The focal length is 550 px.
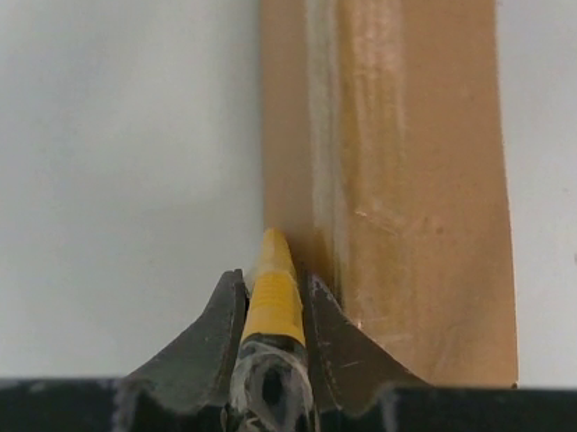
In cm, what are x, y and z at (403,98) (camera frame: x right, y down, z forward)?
(3.5, -3.6, 17.0)

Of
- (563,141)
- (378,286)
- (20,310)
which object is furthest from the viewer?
(563,141)

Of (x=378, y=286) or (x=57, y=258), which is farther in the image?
(x=57, y=258)

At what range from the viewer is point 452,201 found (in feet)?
0.568

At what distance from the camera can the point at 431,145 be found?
172mm

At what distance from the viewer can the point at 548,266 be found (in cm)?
25.7

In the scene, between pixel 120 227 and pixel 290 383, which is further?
pixel 120 227

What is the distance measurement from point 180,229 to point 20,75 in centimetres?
8.8

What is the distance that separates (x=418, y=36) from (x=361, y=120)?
0.034m

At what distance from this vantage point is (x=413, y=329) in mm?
170

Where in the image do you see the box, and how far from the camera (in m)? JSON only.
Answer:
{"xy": [414, 96], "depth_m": 0.171}

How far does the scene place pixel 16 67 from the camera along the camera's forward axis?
0.712 feet

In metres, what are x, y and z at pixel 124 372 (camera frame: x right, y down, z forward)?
(-0.066, 0.062, 0.216)

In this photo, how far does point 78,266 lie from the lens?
21.6 centimetres

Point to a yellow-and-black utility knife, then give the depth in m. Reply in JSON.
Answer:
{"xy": [275, 266], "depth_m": 0.138}

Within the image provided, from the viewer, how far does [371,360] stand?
0.089 m

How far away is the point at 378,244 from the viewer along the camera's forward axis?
16.5 cm

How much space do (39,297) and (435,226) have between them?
15.2 centimetres

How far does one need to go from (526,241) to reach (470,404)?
0.241 meters
